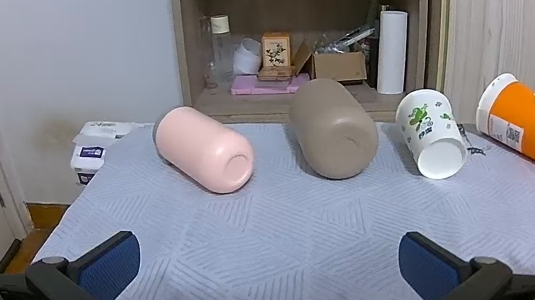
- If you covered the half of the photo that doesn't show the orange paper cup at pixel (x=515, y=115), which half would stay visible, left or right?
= right
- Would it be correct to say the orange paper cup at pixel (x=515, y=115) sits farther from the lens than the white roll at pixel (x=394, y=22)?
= no
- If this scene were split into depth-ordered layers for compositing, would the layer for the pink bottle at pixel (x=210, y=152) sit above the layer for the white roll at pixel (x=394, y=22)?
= yes
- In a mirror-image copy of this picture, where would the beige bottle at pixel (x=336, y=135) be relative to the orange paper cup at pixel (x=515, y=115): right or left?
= right
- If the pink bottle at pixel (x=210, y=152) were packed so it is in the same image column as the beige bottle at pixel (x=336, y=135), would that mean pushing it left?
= no
